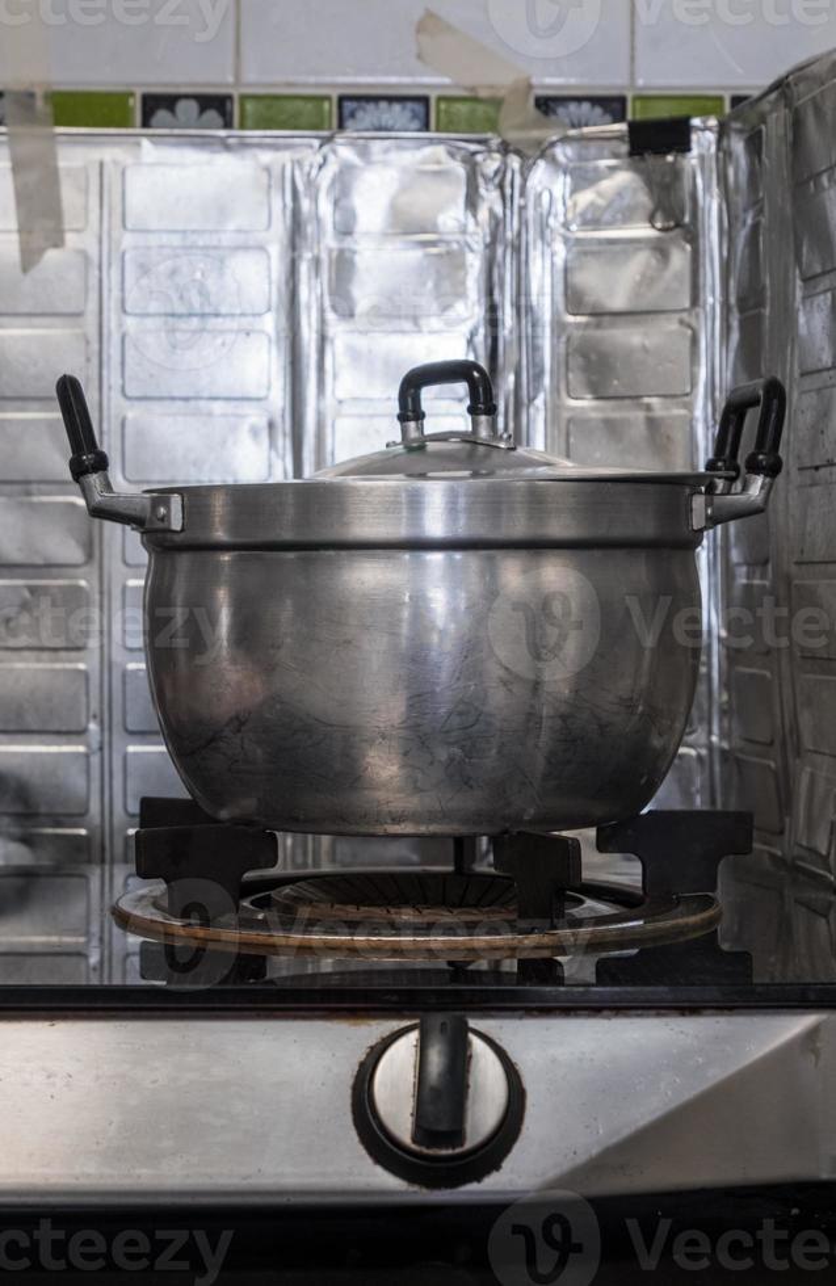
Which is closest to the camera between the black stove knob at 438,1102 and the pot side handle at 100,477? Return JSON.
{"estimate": "black stove knob"}
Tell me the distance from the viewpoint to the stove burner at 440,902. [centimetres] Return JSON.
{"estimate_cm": 118.9}
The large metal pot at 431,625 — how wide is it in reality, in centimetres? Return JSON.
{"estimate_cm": 24.8}
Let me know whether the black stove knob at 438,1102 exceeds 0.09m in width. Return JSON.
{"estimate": false}
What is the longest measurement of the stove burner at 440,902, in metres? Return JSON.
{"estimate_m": 0.279}
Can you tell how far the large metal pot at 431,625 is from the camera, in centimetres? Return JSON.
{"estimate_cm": 105.8}
